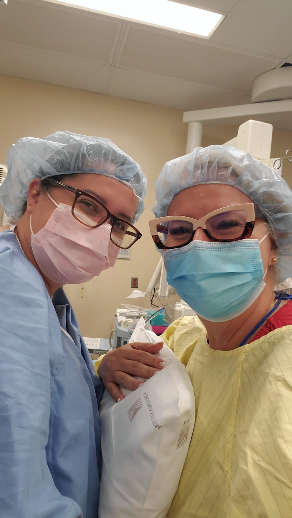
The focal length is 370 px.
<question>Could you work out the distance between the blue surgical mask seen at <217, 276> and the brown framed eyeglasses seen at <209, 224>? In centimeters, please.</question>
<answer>About 7.3cm.</answer>
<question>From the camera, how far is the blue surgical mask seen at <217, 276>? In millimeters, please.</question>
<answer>About 504mm.</answer>
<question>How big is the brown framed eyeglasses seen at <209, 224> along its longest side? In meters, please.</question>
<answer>About 0.143m.</answer>
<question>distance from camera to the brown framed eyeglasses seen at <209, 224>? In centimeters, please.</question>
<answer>About 51.1cm.</answer>
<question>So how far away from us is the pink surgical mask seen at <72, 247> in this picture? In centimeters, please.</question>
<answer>About 56.4cm.</answer>
